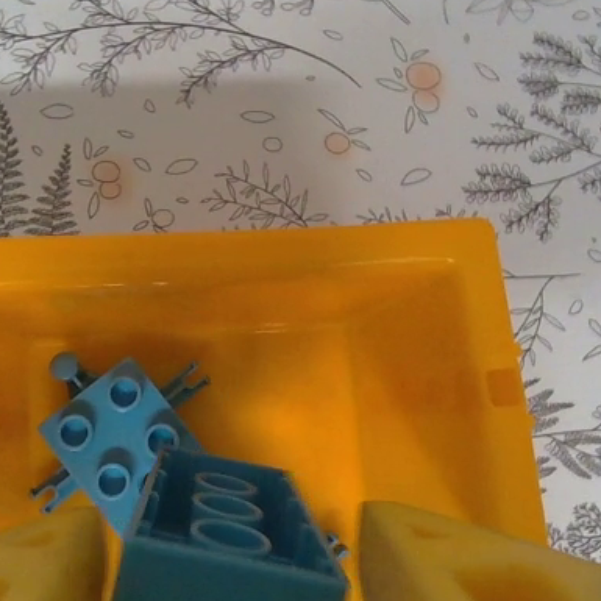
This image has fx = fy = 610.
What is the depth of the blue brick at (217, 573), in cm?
8.0
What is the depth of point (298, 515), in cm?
9.2
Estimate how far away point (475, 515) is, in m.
0.120
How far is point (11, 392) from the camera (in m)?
0.156
